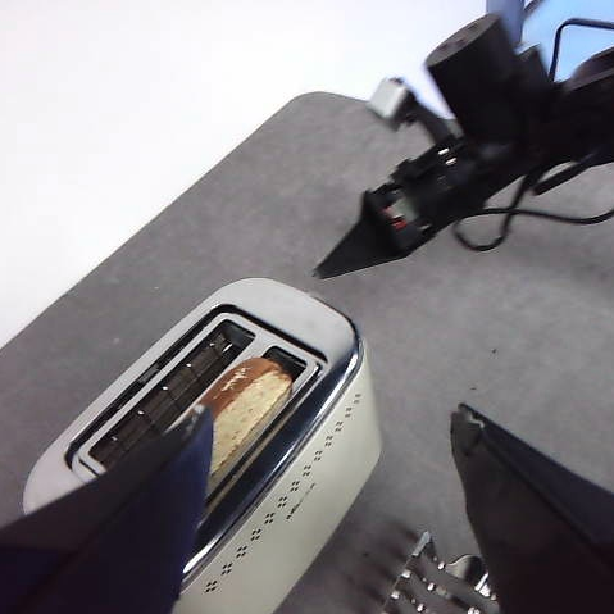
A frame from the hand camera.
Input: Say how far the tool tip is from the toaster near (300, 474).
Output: 11.4 in
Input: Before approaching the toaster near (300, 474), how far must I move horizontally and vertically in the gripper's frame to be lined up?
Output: left by 0.9 in, then down by 7.1 in
